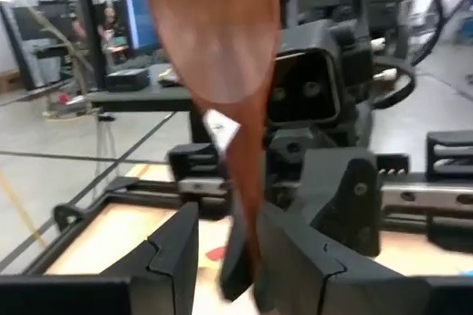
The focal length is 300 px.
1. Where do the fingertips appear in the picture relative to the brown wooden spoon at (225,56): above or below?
Below.
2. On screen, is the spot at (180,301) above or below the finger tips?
Below.
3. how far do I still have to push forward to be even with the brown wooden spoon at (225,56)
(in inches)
0.3 in.
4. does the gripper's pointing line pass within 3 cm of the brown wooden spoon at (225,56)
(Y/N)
N.
